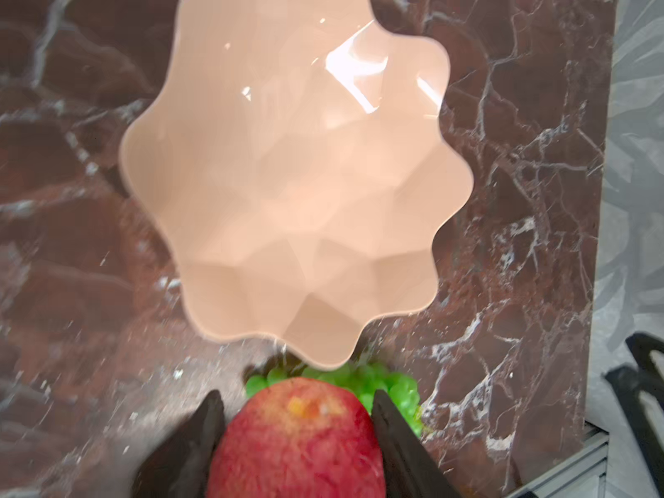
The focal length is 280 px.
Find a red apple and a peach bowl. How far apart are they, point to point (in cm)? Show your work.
Red apple: pixel (299, 443), depth ≈ 6.8 cm
Peach bowl: pixel (296, 177), depth ≈ 24.7 cm
Offset in the image plane ≈ 10.3 cm
Depth offset = 24.7 - 6.8 = 17.9 cm
Distance = √(offset in the image plane² + depth offset²) = √(10.3² + 17.9²) = 20.7 cm
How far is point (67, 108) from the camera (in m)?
0.188
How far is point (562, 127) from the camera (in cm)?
39.0
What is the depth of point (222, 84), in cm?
19.0
